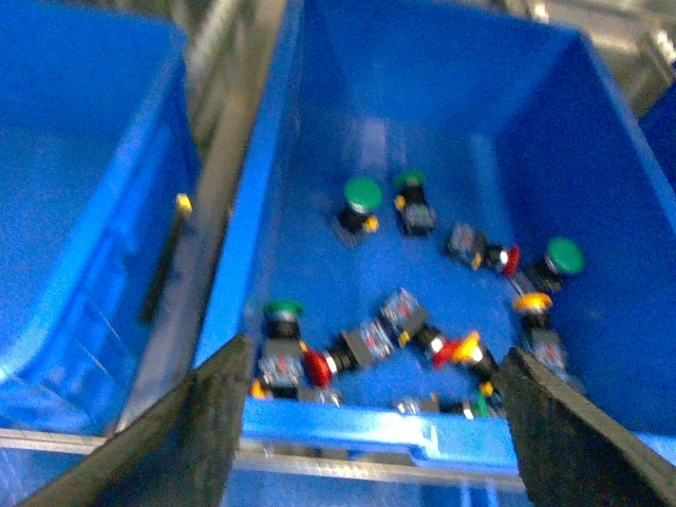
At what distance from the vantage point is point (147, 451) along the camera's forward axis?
0.217 ft

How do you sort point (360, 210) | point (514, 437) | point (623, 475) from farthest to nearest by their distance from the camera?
point (360, 210)
point (514, 437)
point (623, 475)

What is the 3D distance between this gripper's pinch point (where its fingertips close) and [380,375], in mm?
295

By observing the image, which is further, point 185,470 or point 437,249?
point 437,249

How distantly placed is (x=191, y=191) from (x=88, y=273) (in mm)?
221

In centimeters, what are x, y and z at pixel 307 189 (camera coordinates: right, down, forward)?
(-3.5, -8.3, 50.2)

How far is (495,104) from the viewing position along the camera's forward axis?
1.883 ft

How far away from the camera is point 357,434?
204 millimetres

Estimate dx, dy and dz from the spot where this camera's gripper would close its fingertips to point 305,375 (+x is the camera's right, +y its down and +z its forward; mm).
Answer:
(-35, 75, 250)

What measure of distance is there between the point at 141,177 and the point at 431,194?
350 mm

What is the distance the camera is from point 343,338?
374 millimetres

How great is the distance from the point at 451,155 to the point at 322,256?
0.857 ft

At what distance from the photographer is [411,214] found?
482 millimetres

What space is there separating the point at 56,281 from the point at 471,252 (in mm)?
390

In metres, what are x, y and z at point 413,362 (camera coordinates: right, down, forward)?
(0.072, 0.097, 0.398)

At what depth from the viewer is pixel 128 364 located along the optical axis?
32.2cm

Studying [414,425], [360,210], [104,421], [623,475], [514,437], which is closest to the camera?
[623,475]

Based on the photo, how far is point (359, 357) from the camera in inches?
14.39

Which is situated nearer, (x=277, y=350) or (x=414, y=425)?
(x=414, y=425)

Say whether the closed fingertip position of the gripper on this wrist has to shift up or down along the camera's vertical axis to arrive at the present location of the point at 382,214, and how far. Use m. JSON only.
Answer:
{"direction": "up", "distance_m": 0.074}

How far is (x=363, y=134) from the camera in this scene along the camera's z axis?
57.8 centimetres

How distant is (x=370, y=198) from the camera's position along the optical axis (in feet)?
1.485

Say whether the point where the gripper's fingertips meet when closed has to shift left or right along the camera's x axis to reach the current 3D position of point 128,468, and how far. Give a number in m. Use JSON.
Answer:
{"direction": "left", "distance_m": 0.040}

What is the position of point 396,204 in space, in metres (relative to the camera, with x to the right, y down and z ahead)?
(0.071, -0.066, 0.506)

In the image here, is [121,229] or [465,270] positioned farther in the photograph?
[465,270]

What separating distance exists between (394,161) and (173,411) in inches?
20.48

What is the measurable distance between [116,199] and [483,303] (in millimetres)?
357
